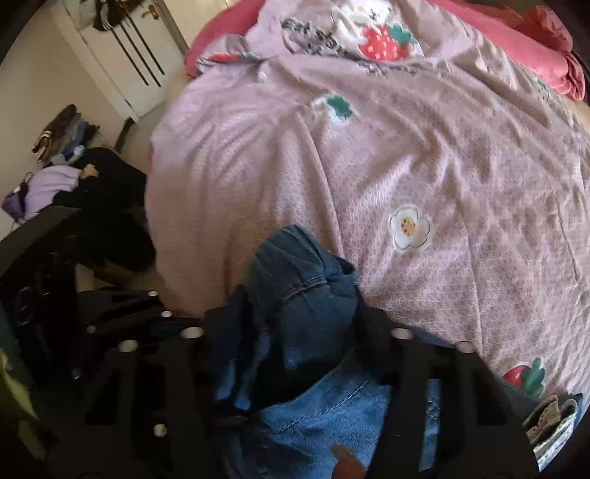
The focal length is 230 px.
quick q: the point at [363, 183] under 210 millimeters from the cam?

Yes.

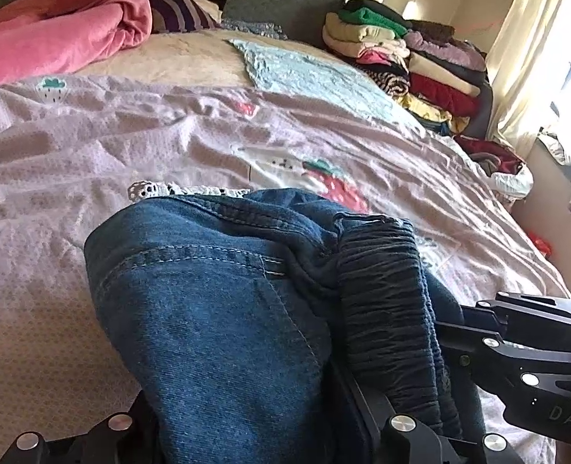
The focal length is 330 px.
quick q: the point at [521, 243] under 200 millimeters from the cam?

No.

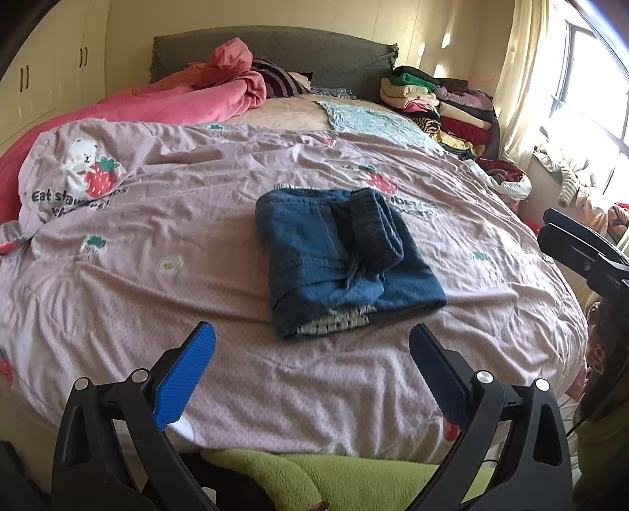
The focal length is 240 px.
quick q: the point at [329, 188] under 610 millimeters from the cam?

Yes.

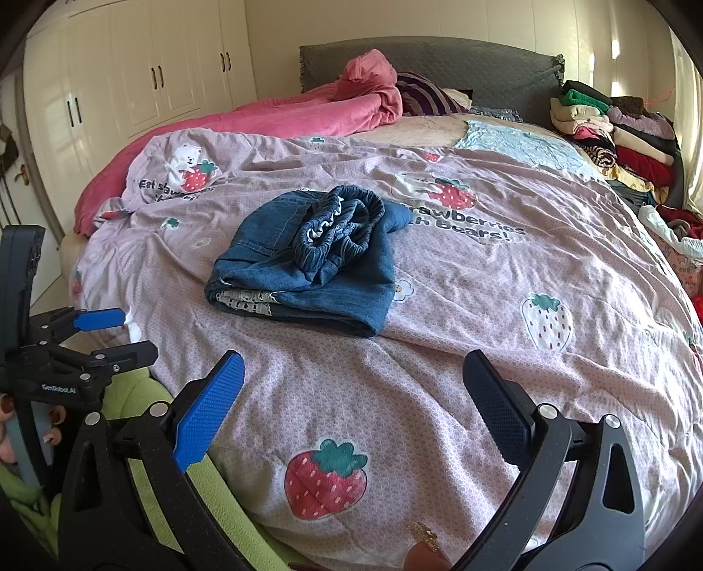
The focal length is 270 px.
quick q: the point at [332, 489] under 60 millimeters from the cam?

No.

